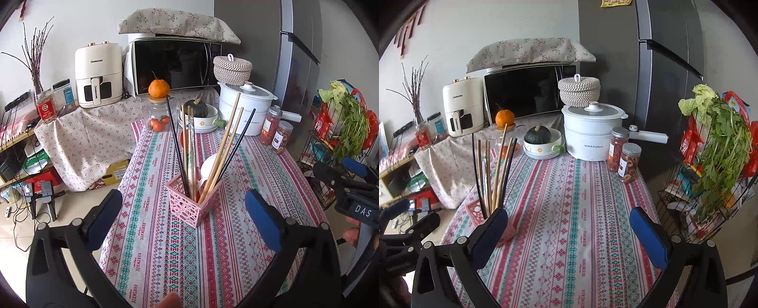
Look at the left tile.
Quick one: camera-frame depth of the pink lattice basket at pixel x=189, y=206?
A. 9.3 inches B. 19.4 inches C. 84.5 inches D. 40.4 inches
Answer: A
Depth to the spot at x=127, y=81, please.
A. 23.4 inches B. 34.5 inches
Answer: A
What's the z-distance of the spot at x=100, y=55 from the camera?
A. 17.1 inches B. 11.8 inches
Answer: A
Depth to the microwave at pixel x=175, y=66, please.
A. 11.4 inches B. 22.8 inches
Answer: B
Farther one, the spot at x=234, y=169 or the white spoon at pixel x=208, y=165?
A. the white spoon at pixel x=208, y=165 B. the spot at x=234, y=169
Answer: B
